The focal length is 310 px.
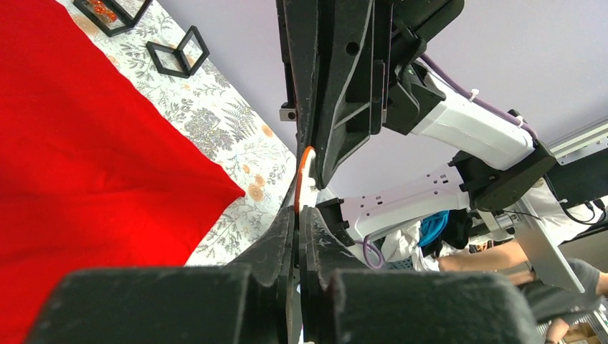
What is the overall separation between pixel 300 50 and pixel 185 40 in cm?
55.1

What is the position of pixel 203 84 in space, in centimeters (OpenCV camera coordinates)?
(-22.3, -20.0, 67.5)

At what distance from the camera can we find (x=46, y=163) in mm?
351

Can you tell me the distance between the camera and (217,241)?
49.0cm

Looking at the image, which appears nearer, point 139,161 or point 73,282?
point 73,282

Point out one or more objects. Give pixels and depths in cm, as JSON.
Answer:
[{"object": "brooch", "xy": [304, 183], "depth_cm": 13.7}]

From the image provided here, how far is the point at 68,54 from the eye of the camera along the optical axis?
447 mm

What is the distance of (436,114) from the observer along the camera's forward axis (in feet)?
1.079

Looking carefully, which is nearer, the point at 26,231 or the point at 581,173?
the point at 26,231

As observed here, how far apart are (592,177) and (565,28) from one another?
42.1 centimetres

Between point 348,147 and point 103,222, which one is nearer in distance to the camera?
point 348,147

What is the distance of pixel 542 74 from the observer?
24.97 inches

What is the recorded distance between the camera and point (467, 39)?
24.72 inches

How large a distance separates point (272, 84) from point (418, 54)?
21.06 inches

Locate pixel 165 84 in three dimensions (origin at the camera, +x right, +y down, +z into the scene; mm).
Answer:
(-264, -172, 578)

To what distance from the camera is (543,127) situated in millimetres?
687

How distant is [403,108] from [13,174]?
40.8cm

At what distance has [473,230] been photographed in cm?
95.5
